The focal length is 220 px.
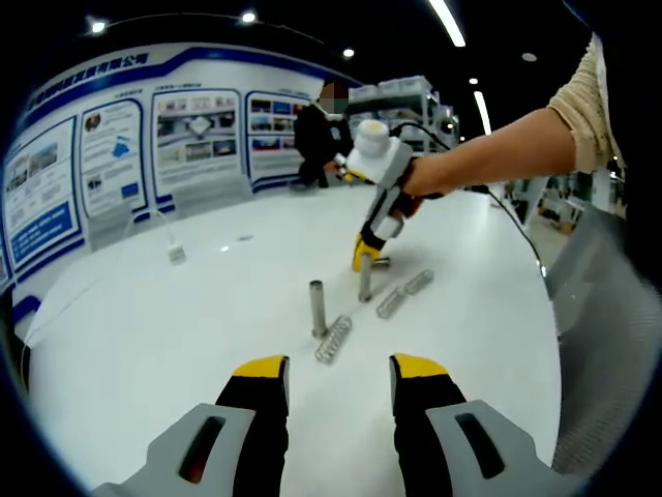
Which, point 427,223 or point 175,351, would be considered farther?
point 427,223

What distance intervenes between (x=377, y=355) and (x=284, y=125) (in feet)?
8.82

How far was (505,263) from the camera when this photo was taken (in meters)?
0.32

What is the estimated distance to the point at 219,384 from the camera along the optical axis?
142 mm

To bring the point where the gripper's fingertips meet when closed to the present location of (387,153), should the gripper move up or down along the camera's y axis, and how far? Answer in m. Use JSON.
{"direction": "up", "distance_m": 0.176}

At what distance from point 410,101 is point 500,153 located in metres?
2.68

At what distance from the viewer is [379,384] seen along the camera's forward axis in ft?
0.49

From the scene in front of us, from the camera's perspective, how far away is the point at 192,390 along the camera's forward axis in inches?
5.12

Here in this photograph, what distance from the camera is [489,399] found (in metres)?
0.11

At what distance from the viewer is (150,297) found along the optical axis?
0.25 metres

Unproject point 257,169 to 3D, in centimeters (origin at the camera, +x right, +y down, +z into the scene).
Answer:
(-84.6, -92.6, 216.8)

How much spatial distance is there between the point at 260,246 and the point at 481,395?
43.2 cm

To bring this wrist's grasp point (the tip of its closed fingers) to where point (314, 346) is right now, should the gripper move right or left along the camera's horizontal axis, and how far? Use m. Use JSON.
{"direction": "left", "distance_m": 0.022}

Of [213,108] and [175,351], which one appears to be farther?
[213,108]

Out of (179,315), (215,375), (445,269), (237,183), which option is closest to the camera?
(215,375)

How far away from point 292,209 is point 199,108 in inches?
71.17

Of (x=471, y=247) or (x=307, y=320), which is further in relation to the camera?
(x=471, y=247)

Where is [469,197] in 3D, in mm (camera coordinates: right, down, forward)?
(812, -343, 1114)

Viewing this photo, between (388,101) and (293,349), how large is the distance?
2.97 meters

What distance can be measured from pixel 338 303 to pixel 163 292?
0.28 metres

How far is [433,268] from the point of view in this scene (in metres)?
0.32

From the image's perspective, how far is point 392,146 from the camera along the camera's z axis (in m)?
0.23

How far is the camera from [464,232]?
48.9 centimetres

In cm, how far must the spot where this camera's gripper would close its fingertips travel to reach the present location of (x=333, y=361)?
6.8

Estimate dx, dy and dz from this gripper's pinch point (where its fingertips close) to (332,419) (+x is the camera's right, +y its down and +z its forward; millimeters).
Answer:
(-5, 57, 6)

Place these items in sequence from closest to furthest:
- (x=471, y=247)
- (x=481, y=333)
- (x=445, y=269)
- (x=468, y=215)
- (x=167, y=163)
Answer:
(x=481, y=333) → (x=445, y=269) → (x=471, y=247) → (x=468, y=215) → (x=167, y=163)

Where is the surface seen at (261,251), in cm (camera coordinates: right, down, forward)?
(-14.3, -0.6, 41.2)
